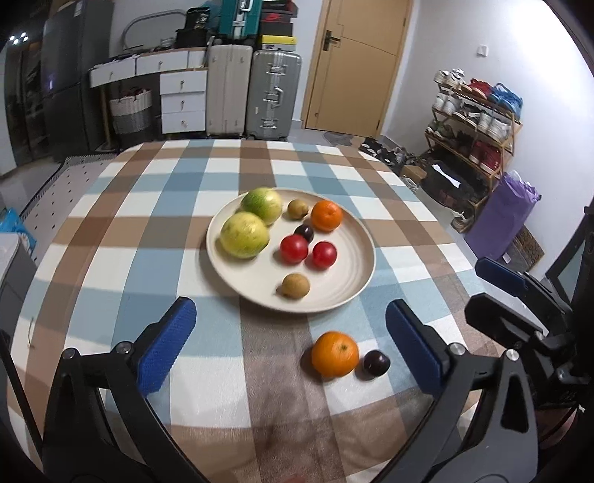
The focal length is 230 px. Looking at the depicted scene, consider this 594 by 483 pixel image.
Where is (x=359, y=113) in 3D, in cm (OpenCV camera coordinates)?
(72.6, -126.4, 211.2)

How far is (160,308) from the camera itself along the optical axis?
0.626ft

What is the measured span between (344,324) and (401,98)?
2558 mm

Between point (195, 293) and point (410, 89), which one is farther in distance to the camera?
point (410, 89)

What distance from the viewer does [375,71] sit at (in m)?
1.784

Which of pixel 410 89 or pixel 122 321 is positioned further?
pixel 410 89

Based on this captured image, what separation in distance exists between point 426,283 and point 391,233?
0.101 meters

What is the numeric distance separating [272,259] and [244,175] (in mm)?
204

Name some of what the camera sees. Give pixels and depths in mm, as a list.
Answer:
- loose round orange mandarin (335, 354): 158 mm
- dark purple plum (376, 363): 166 mm
- round cream ceramic plate (362, 277): 244 mm

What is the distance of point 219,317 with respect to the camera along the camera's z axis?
0.199 meters

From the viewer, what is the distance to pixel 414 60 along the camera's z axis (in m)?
1.576

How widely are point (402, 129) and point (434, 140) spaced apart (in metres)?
0.753

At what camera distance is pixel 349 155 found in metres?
0.572

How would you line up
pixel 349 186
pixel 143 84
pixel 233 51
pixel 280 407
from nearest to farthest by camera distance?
1. pixel 280 407
2. pixel 349 186
3. pixel 233 51
4. pixel 143 84

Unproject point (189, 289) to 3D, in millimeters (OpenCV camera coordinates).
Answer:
(-104, 59, 215)

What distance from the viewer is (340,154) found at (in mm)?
557

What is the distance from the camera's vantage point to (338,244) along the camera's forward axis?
0.971 feet

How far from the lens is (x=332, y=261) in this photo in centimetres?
25.0
